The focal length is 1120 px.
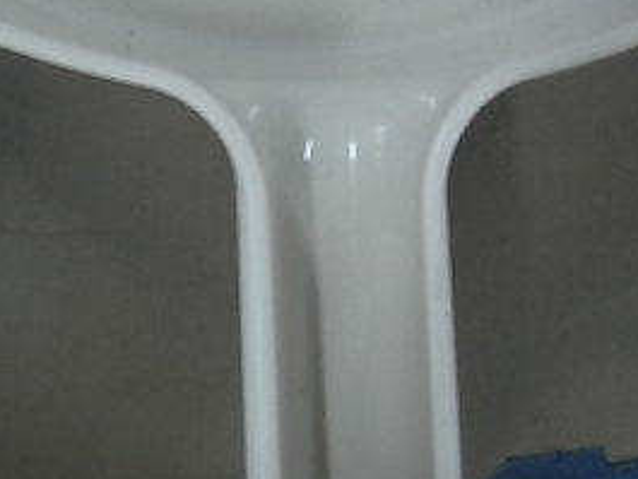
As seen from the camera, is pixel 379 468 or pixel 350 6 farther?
pixel 350 6

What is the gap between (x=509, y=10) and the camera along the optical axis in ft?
0.707

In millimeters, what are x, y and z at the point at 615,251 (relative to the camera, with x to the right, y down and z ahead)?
(61, 3, 233)

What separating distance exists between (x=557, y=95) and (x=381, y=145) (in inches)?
2.79

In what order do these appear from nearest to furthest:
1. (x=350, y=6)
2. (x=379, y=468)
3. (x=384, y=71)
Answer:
(x=379, y=468) < (x=384, y=71) < (x=350, y=6)

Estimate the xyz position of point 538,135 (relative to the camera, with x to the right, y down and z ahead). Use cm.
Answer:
(4.5, -2.1, 23.1)

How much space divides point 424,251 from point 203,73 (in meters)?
0.048

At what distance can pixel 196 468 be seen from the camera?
22.6 centimetres

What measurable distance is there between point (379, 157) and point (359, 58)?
0.033 m

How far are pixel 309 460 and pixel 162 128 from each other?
0.085 metres

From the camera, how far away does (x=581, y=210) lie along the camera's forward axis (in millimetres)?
232

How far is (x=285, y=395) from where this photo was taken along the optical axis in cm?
16.5

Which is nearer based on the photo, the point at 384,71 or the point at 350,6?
the point at 384,71

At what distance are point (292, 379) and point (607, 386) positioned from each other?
9.4 cm

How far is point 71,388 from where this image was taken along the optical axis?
0.730 ft

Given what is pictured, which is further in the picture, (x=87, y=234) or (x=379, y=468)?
(x=87, y=234)

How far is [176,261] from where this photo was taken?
224 mm

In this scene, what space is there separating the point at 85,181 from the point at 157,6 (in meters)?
0.037

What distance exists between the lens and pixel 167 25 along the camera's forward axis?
21.5 cm

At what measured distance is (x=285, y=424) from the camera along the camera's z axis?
16.4 centimetres

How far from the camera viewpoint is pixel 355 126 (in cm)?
17.4

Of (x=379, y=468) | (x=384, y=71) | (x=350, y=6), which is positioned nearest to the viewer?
(x=379, y=468)

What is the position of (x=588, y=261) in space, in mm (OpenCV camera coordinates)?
(55, 5, 233)
